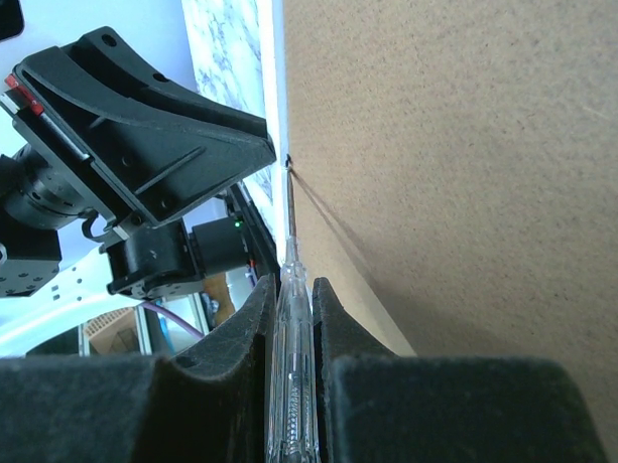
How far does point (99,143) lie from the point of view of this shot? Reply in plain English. The z-distance from the camera to point (99,143) is 0.202 metres.
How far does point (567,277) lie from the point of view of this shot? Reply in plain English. The z-distance from the camera to point (567,277) is 0.067 metres.
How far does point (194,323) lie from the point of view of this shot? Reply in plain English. The z-distance from the camera to point (194,323) is 2.370 metres.
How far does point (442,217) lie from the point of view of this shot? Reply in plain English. The z-distance from the camera to point (442,217) is 0.093 metres.
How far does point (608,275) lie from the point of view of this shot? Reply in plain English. The z-distance from the camera to point (608,275) is 0.061 metres.
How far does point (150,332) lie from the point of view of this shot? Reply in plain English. The z-distance from the camera to point (150,332) is 2.316 metres.
